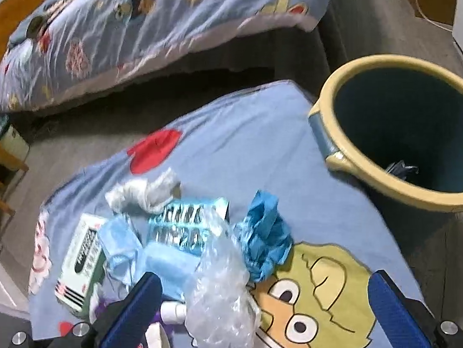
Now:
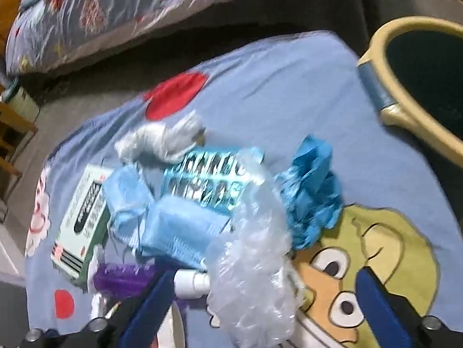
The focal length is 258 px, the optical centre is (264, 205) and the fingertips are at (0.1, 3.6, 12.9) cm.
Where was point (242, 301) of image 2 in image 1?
[209, 322]
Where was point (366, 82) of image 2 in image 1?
[316, 131]
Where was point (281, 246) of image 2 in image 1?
[239, 280]
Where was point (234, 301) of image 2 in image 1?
[203, 323]
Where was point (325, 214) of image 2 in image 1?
[276, 252]
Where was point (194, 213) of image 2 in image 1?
[174, 256]
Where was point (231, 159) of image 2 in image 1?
[202, 210]
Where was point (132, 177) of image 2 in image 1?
[122, 227]
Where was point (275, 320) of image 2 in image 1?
[235, 336]
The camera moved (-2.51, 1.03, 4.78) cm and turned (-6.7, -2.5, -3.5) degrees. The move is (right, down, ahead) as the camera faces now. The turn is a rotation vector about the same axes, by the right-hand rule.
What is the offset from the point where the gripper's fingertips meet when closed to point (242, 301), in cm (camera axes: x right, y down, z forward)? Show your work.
Match in image 1: (209, 322)
Lens distortion: too large to triangulate
Depth by eye ≈ 13.6 cm
Right of the camera ≈ -1.2 cm
Down from the camera ≈ 5.3 cm
Offset = (right, down, depth) − fingertips = (-1.2, 5.3, 13.6) − (0.1, 3.6, 12.9) = (-1.3, 1.7, 0.7) cm
Would the fingertips close on that exact spot? no
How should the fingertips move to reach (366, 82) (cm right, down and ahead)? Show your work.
Match in image 1: (316, 131)
Lens distortion: too large to triangulate
Depth by eye ≈ 22.2 cm
Right of the camera ≈ 10.2 cm
Down from the camera ≈ -12.3 cm
Offset = (right, down, depth) − fingertips = (10.2, -12.3, 22.2) − (0.1, 3.6, 12.9) = (10.1, -15.9, 9.3) cm
Would the fingertips close on that exact spot? no
